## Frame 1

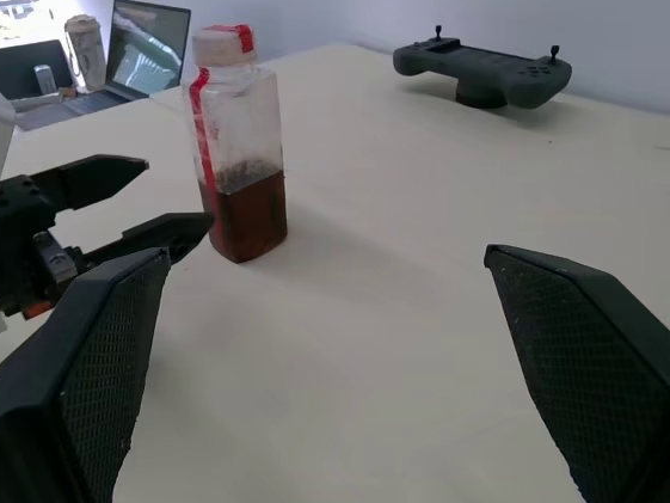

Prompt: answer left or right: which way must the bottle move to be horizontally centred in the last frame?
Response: right

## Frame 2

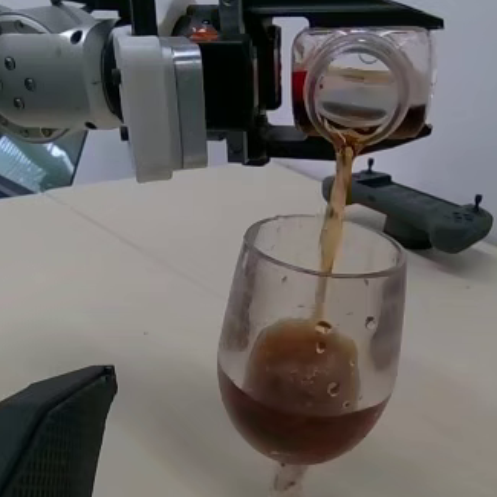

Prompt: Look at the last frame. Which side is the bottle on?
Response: right

